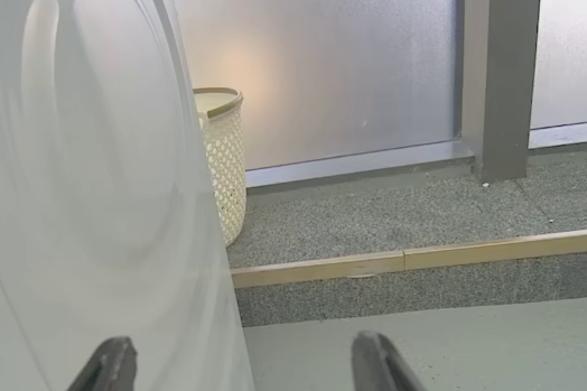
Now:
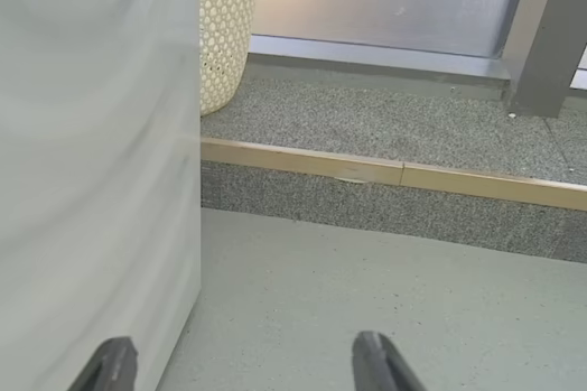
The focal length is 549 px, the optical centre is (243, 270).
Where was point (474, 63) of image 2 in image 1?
[439, 148]
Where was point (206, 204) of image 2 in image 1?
[244, 324]
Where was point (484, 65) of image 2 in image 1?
[448, 148]
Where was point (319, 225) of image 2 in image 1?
[345, 320]
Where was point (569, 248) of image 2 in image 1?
[573, 286]
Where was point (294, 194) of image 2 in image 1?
[315, 298]
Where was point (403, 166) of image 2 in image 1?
[404, 252]
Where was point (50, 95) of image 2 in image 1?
[139, 292]
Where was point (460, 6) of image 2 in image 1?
[414, 107]
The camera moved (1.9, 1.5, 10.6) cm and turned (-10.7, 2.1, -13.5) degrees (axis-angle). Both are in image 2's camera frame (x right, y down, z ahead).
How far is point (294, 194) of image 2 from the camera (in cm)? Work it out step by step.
Same point in image 1: (315, 298)
Lens distortion: small
With the camera's turn undone = (315, 298) rotated by (10.7, -2.1, 13.5) degrees = (299, 210)
Parallax in y = 210 - 194 = 16 px
Pixels from centre = 210 - 270 = -60 px
Depth = (focal length * move down - pixels from centre * move ahead) / parallax = (549 * 1.5 - (-60) * 10.6) / 16 = (823.5 - (-636)) / 16 = 1459.5 / 16 = 91.2 cm
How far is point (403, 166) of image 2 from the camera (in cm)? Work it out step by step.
Same point in image 1: (404, 252)
Lens distortion: small
With the camera's turn undone = (404, 252) rotated by (10.7, -2.1, 13.5) degrees = (397, 186)
Parallax in y = 186 - 166 = 20 px
Pixels from centre = 186 - 270 = -84 px
Depth = (focal length * move down - pixels from centre * move ahead) / parallax = (549 * 1.5 - (-84) * 10.6) / 20 = (823.5 - (-890.4)) / 20 = 1713.9 / 20 = 85.7 cm
